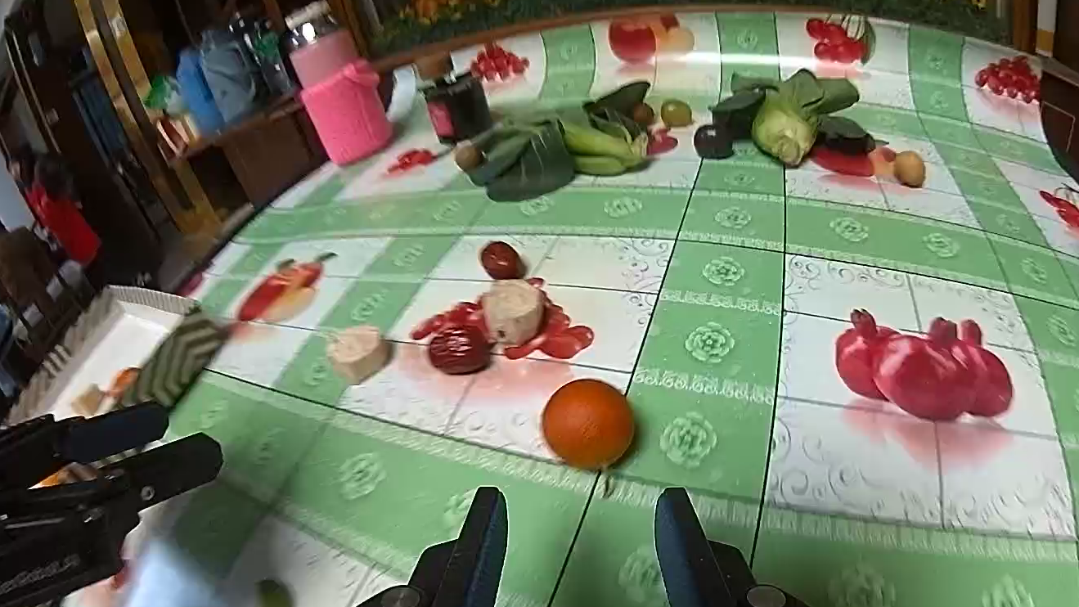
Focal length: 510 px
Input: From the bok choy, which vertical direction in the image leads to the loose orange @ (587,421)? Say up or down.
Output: Down
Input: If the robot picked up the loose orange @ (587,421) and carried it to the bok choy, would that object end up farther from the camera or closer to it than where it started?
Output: Farther
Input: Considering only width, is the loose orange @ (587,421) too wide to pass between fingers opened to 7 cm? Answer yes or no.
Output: No
